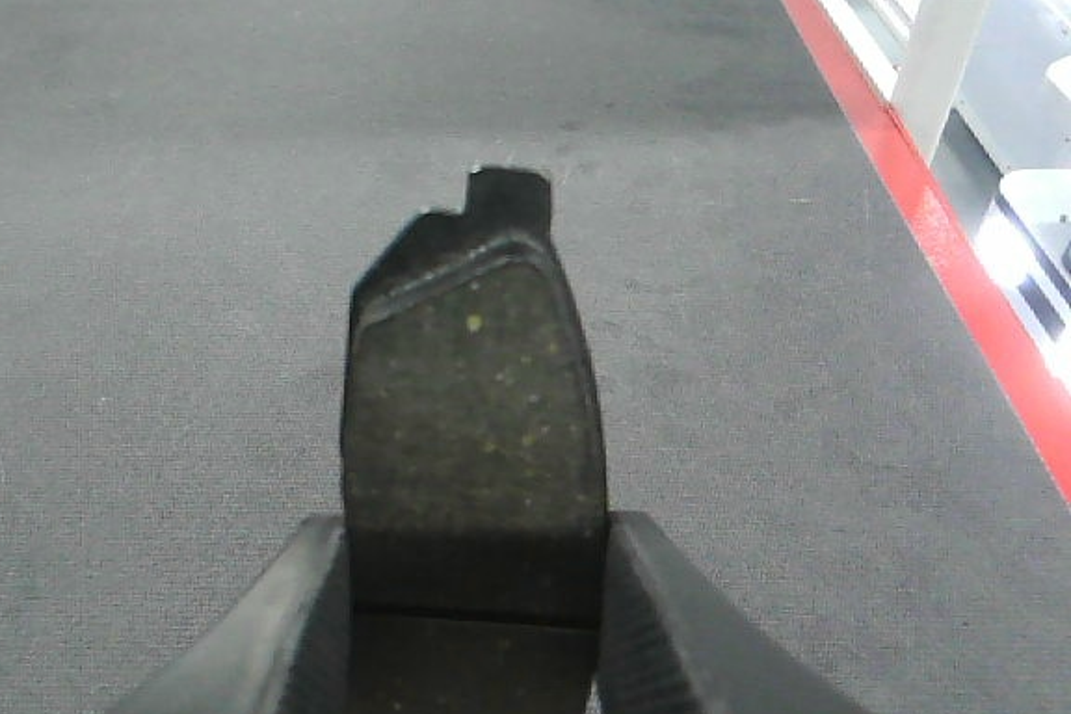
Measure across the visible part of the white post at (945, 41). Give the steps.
Real size ~ 3.9 cm
Edges: (911, 31), (971, 50)
Apparent size = sqrt((971 - 911)**2 + (50 - 31)**2) = 63 px
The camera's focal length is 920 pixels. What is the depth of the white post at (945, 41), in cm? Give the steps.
Distance from the camera = focal length * real size / apparent size = 920 * 3.9 / 63 = 57.0 cm
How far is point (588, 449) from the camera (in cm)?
11.9
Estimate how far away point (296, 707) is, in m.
0.087
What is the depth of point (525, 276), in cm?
11.7
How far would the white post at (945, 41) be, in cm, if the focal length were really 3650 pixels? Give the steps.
Distance from the camera = focal length * real size / apparent size = 3650 * 3.9 / 63 = 226.0 cm
